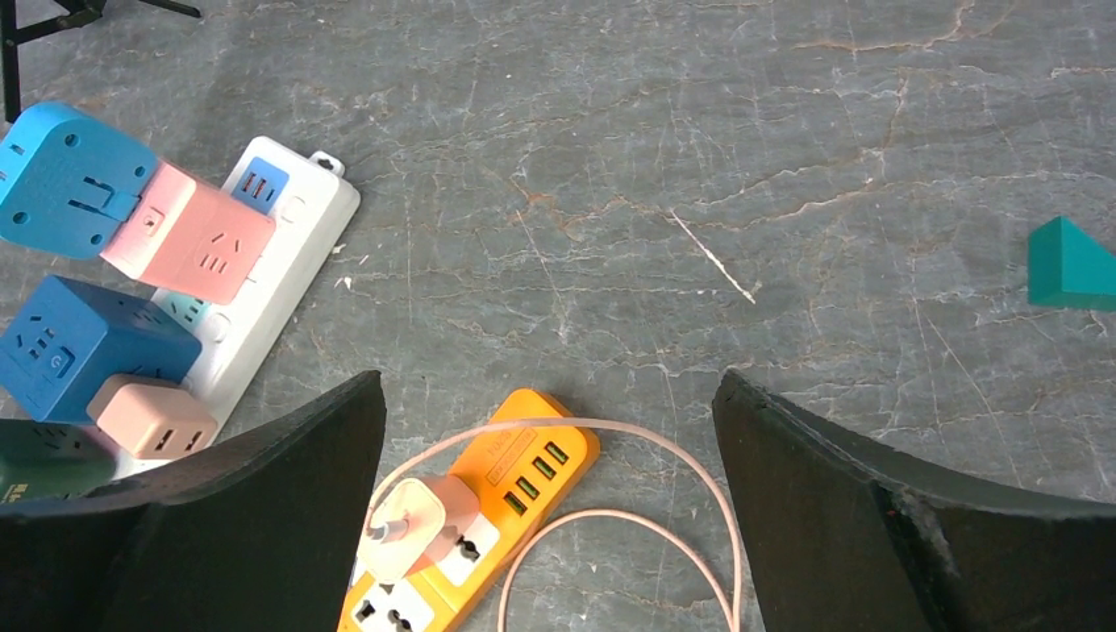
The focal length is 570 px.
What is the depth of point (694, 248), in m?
0.308
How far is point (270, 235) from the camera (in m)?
0.339
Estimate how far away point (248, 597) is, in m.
0.082
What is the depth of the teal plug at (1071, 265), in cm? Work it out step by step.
Real span ~ 3.7 cm
Edges: (1071, 223), (1071, 307)
Span in the image = 307 - 223 = 84 px
Depth = focal length * real span / span in the image = 570 * 3.7 / 84 = 25.1 cm
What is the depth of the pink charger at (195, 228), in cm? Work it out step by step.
Real span ~ 5.9 cm
Edges: (162, 288), (217, 190)
Span in the image = sqrt((217 - 162)**2 + (288 - 190)**2) = 112 px
Depth = focal length * real span / span in the image = 570 * 5.9 / 112 = 30.0 cm
